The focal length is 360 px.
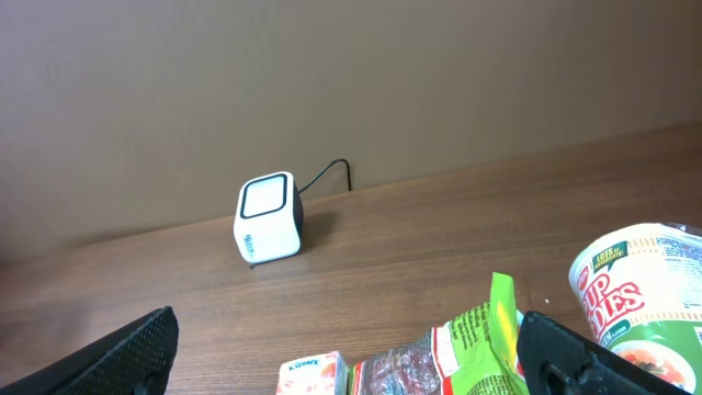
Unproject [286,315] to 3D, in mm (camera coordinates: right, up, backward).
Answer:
(-68, -133, -397)

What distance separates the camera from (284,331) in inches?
14.74

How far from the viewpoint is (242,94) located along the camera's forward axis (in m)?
0.595

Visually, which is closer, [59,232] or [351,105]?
[351,105]

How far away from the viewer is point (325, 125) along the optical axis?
1.983 ft

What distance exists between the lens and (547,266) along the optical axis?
0.354 metres

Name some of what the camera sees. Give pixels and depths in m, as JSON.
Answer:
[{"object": "pink box", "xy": [318, 376], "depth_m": 0.275}]

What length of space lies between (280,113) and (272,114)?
0.046 feet

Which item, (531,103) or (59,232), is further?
(59,232)

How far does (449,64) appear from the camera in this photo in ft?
1.759

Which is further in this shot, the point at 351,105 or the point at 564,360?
the point at 351,105

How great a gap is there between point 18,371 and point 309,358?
1.366 feet

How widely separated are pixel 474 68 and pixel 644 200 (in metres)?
0.280

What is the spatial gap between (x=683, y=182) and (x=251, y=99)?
60.3 cm

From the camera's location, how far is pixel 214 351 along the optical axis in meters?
0.377

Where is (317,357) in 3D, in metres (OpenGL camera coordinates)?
(-0.025, -0.133, -0.293)

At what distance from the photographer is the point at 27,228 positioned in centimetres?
79.2

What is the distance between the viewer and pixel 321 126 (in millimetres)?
606
